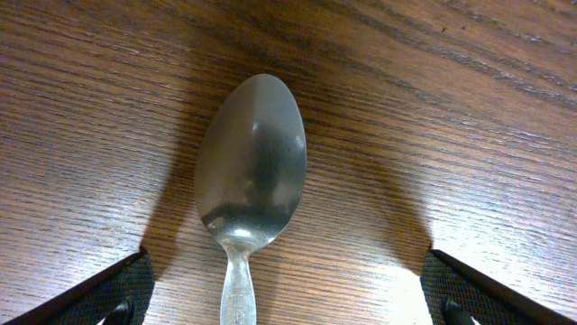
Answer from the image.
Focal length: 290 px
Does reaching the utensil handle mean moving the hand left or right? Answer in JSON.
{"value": "left"}
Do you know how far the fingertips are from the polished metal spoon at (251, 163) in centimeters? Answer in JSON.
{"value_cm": 4.3}
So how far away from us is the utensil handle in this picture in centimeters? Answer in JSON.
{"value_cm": 8.5}
